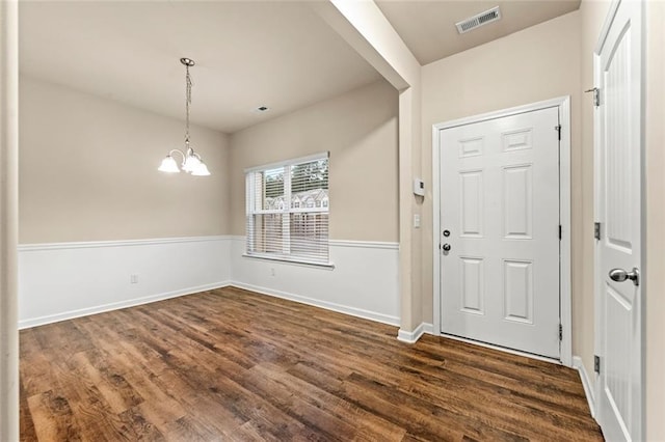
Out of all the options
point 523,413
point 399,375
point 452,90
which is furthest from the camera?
point 452,90

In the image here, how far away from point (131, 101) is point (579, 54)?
4.91 metres

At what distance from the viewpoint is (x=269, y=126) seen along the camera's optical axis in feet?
15.0

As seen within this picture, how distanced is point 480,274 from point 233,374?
2.28 meters

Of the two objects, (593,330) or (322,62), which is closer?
(593,330)

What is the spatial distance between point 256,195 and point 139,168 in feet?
5.52

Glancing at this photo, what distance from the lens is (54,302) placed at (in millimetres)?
3377

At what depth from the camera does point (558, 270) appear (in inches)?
90.5

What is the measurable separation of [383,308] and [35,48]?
4324 mm

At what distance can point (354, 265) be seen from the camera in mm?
3525

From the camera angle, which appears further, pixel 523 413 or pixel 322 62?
pixel 322 62

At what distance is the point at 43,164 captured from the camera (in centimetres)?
333

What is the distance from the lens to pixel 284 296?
4.29m

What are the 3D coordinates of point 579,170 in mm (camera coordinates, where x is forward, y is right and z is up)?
(2197, 1891, 386)

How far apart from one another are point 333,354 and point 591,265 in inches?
78.1

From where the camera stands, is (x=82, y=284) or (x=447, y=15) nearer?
(x=447, y=15)

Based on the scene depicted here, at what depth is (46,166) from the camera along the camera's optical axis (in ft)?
11.0

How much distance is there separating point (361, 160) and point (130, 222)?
3.32m

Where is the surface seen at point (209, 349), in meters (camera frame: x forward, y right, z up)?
(2.63, -1.13, -1.18)

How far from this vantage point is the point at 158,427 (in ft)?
5.39

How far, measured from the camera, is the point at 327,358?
242cm

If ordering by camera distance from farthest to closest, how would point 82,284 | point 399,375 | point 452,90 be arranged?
1. point 82,284
2. point 452,90
3. point 399,375

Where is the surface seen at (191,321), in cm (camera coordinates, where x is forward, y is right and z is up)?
(336, -165, -118)
